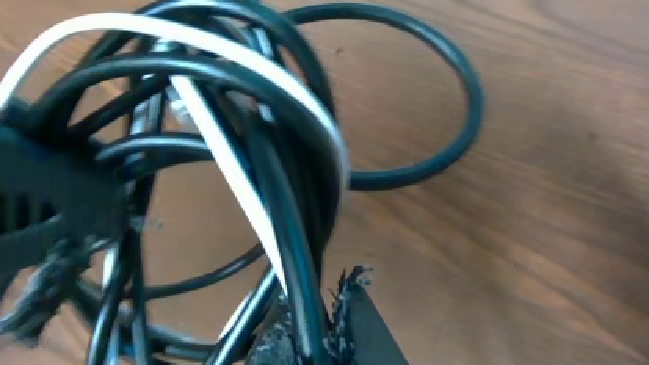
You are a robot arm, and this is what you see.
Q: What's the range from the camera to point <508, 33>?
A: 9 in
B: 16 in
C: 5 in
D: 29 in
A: B
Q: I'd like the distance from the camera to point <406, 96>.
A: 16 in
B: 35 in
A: A
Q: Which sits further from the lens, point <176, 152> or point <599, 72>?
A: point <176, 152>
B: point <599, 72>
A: B
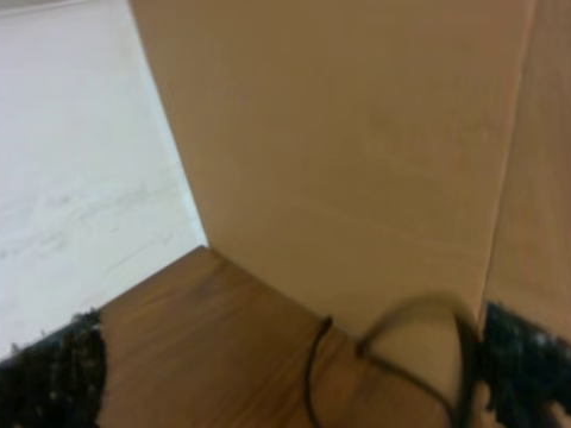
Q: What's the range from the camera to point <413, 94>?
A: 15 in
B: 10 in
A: B
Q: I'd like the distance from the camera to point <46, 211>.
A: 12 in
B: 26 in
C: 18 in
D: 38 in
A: C
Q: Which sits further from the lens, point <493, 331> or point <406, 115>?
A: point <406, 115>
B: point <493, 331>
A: A
